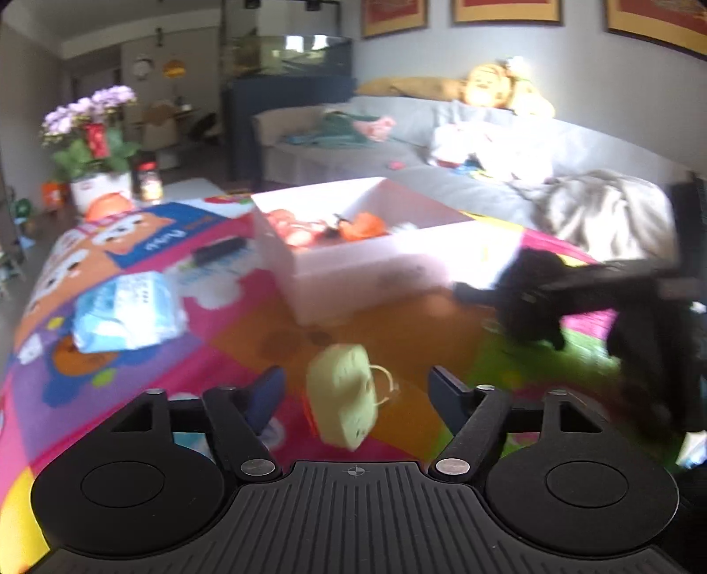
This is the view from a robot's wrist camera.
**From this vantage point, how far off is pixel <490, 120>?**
about 48.8 in

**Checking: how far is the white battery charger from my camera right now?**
can't see any white battery charger

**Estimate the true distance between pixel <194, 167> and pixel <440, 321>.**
about 153.4 in

